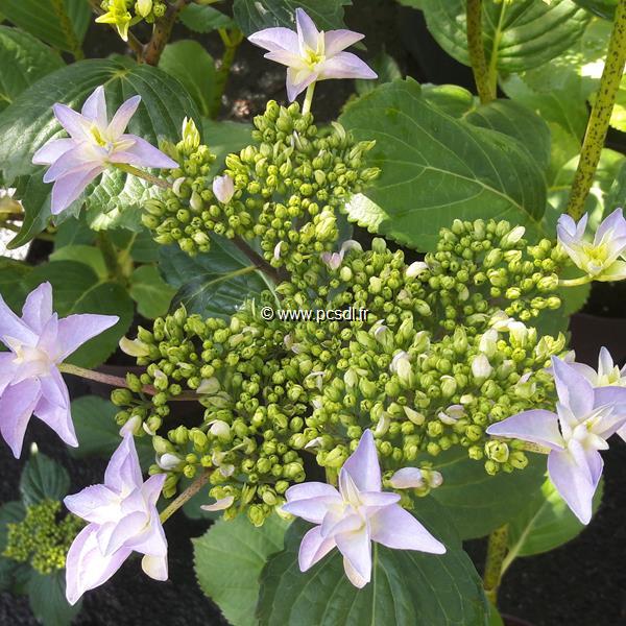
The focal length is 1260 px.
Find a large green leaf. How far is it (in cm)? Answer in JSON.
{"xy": [387, 586], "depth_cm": 32.7}
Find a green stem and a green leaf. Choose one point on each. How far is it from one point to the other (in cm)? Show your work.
Green stem: at (118, 381), depth ≈ 31.2 cm
Green leaf: at (437, 168), depth ≈ 39.3 cm
Difference in the image plane ≈ 10.7 cm
Depth difference = 39.3 − 31.2 = 8.1 cm
Straight-line distance = √(difference in the image plane² + depth difference²) = √(10.7² + 8.1²) = 13.4 cm
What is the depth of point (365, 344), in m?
0.314
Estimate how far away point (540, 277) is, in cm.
32.5
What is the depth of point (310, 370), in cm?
31.7
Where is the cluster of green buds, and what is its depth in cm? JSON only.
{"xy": [354, 367], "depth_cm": 30.9}
